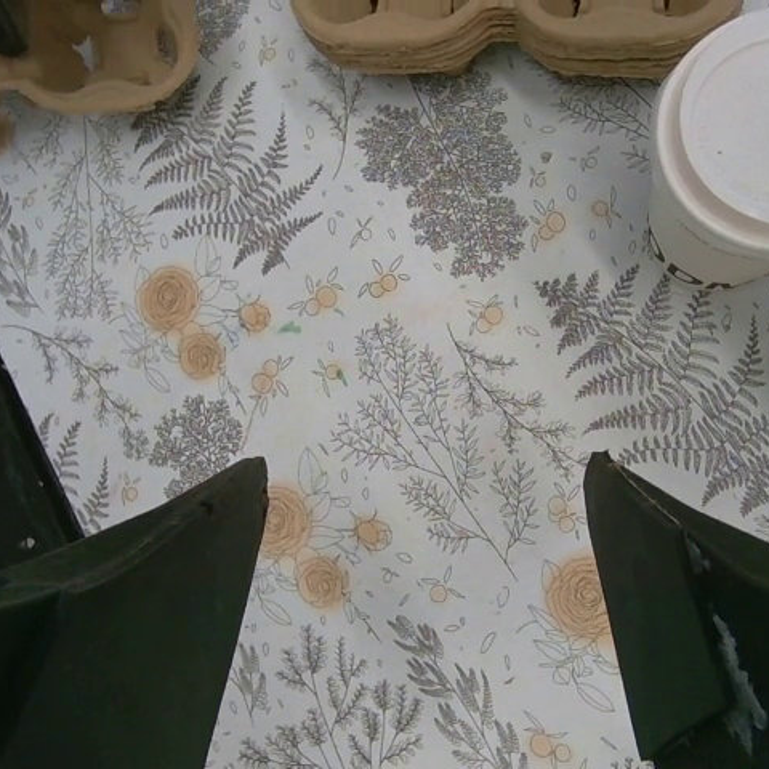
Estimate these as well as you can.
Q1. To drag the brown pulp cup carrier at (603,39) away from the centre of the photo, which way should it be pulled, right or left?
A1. right

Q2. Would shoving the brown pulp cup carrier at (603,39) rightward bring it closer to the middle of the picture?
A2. no

